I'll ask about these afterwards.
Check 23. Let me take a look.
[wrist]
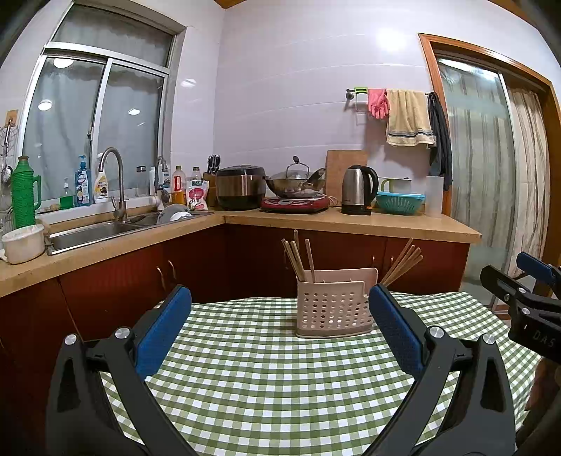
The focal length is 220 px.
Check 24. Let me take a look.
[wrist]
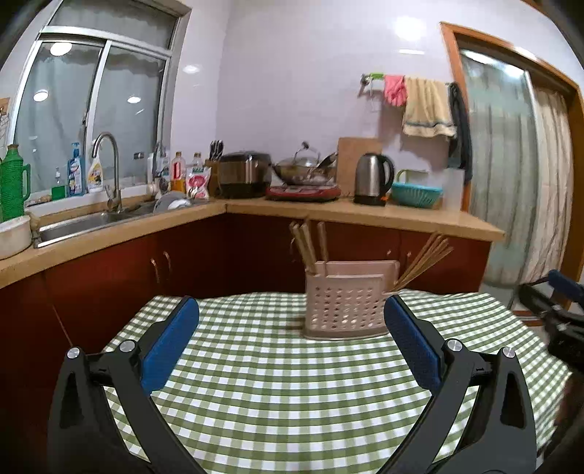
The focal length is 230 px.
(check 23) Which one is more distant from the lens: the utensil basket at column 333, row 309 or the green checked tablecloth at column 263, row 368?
the utensil basket
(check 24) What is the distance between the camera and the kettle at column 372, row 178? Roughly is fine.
886 mm
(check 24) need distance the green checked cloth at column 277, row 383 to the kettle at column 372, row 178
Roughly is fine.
835 mm
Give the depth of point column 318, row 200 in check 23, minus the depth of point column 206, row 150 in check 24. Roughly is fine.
-404 mm
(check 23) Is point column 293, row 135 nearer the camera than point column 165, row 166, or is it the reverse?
point column 165, row 166
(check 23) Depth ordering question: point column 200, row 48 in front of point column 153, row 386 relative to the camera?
no
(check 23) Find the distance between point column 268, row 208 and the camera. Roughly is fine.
1038 mm
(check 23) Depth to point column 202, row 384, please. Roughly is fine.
290 mm
